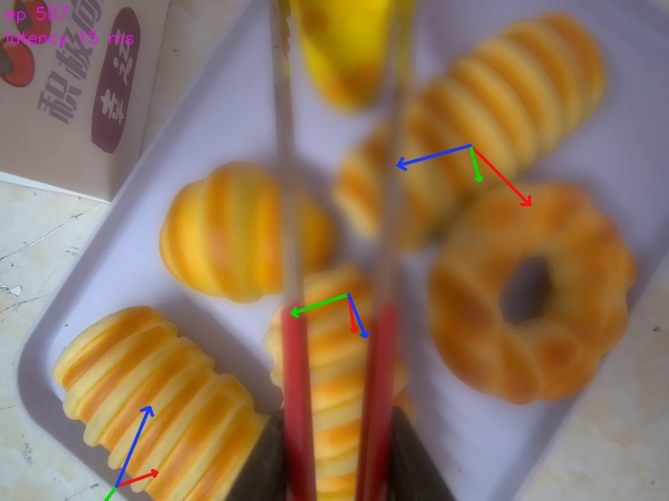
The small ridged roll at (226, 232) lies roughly 9.2 centimetres from the fingertips.
